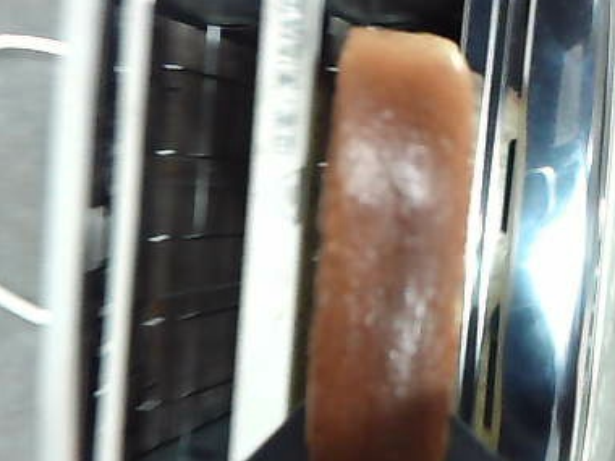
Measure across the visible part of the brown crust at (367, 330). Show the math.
True size ≈ 1.7 cm
Edge pixels: (311, 325), (456, 338)
Apparent size = √((456 − 311)² + (338 − 325)²) = 146 px
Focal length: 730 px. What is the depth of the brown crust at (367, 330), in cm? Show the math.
Depth = focal length × true size / apparent size = 730 × 1.7 / 146 = 8.5 cm
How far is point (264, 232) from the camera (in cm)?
19.2
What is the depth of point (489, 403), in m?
0.165
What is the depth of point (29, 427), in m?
0.468
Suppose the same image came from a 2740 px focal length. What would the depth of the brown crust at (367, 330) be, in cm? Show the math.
Depth = focal length × true size / apparent size = 2740 × 1.7 / 146 = 31.9 cm
